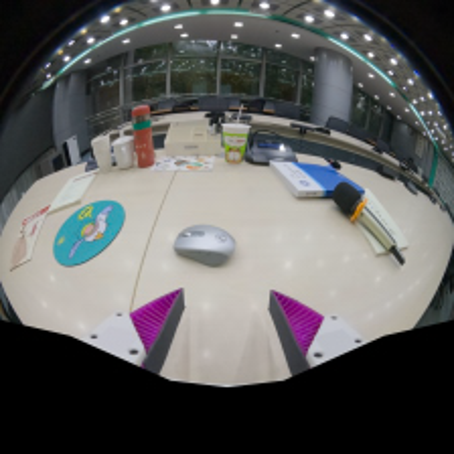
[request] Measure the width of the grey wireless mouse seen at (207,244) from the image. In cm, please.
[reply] The grey wireless mouse seen at (207,244): about 5.7 cm.
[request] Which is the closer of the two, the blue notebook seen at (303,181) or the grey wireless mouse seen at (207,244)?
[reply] The grey wireless mouse is closer to the camera.
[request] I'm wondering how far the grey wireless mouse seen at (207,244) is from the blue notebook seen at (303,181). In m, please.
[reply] Just about 0.346 m.
